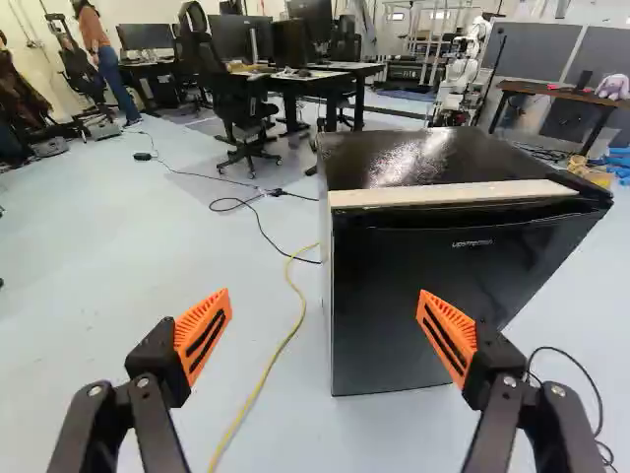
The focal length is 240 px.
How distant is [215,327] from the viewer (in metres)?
0.155

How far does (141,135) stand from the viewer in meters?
3.454

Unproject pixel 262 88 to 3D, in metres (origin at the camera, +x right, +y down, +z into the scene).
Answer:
(-0.431, -1.088, 1.610)

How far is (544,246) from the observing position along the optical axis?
41.0 cm

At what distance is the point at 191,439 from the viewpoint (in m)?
0.767

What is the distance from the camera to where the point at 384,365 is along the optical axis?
0.691 meters

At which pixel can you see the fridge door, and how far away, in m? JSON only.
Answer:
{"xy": [394, 286], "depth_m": 0.447}

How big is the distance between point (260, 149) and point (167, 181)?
38.42 inches

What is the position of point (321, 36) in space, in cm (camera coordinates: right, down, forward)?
(-2.9, -170.7, 189.3)

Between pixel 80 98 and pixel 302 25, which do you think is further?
pixel 80 98

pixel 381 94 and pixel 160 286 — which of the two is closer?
pixel 160 286

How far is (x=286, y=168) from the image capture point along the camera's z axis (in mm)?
2322

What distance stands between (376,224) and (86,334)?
4.768 feet

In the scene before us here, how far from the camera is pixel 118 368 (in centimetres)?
94.8

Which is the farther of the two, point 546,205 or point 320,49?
point 320,49

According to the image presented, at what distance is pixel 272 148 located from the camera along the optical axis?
275.1 centimetres

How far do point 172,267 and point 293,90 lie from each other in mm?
1358

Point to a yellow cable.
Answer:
(279, 350)

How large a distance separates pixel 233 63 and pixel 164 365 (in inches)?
93.48

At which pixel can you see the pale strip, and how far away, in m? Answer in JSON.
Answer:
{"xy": [453, 193], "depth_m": 0.383}
